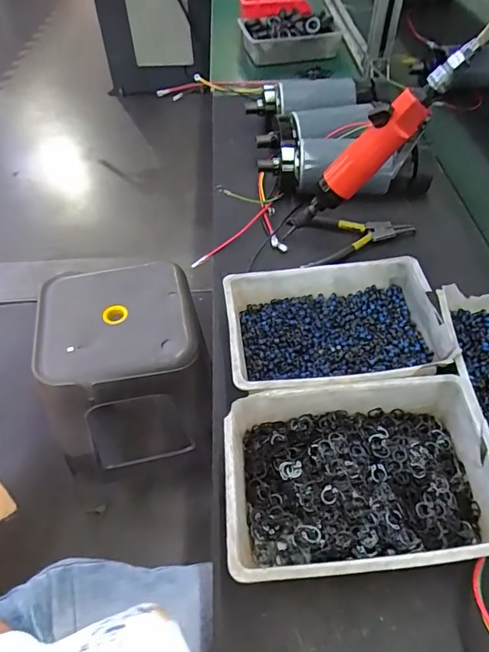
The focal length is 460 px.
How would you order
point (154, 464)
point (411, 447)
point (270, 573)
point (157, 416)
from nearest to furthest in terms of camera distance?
point (270, 573)
point (411, 447)
point (154, 464)
point (157, 416)

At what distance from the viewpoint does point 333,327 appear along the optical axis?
48.9cm

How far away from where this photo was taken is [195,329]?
2.921 ft

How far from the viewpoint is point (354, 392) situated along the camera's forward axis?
396mm

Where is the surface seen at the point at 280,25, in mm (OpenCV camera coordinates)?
(76, -636, 970)

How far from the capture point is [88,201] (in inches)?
89.52

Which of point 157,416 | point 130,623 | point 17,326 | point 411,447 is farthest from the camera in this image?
point 17,326

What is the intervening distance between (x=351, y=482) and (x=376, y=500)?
24mm

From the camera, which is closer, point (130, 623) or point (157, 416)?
point (130, 623)

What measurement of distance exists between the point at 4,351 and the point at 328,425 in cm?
143.1

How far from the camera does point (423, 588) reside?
1.085 ft

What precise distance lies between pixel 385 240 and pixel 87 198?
2.001m

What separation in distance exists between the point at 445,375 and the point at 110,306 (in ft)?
2.292

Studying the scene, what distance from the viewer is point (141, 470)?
41.30 inches

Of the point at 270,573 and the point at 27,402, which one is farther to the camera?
the point at 27,402

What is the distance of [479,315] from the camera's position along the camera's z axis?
0.484m

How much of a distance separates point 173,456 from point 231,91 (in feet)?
2.577

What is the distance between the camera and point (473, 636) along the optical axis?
310 mm

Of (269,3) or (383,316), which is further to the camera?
(269,3)

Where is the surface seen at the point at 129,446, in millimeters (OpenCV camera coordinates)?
(-342, 358, 1389)

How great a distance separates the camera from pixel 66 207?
7.582 ft

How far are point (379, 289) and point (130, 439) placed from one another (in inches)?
42.60

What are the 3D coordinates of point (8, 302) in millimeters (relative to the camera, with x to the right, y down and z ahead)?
(-818, -81, 1620)
